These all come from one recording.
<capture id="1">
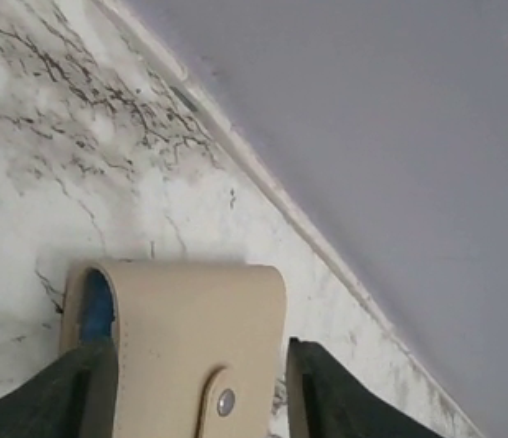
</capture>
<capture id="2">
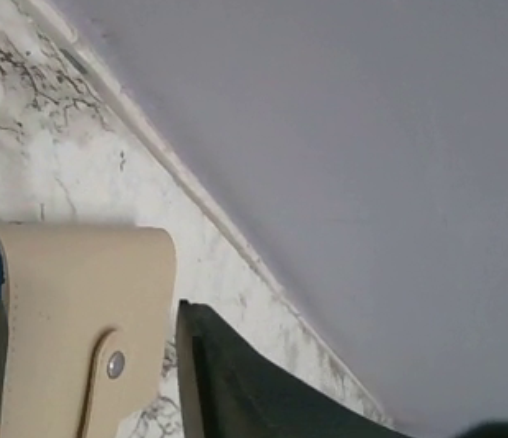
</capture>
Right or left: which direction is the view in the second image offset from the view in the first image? Right.
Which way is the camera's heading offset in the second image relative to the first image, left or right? Right.
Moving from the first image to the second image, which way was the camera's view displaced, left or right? Right.
